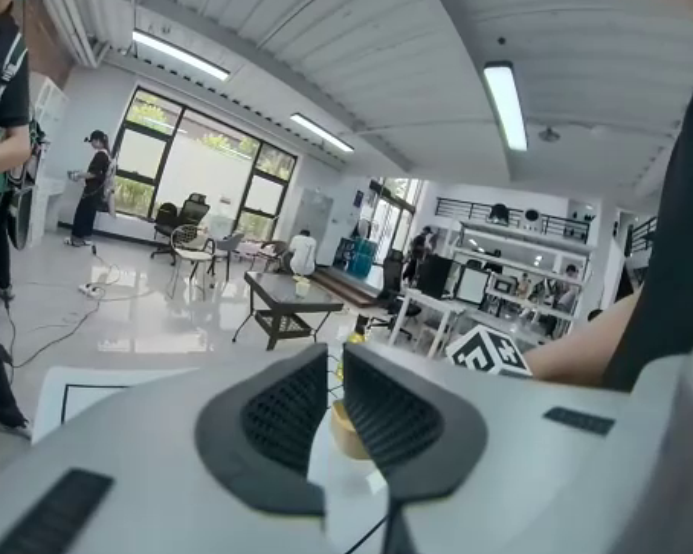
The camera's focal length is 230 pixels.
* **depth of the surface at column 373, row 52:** 1.52 m
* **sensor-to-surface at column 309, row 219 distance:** 4.87 m
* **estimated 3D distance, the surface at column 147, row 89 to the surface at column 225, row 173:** 2.13 m
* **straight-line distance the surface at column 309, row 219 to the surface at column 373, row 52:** 3.63 m
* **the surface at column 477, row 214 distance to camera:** 4.58 m
